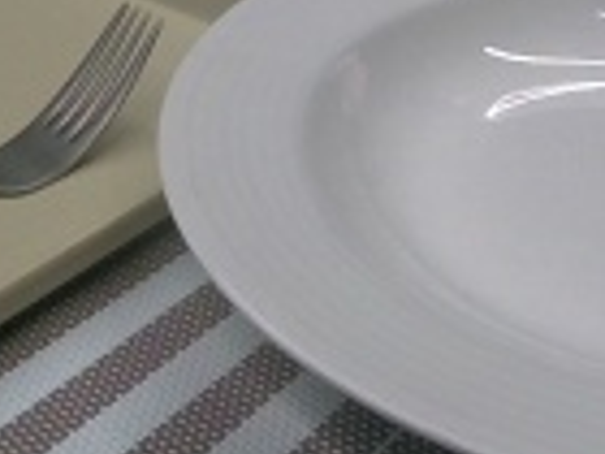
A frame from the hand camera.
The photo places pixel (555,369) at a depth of fifteen centimetres.
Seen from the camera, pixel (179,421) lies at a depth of eighteen centimetres.
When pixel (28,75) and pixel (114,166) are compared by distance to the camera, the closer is pixel (114,166).
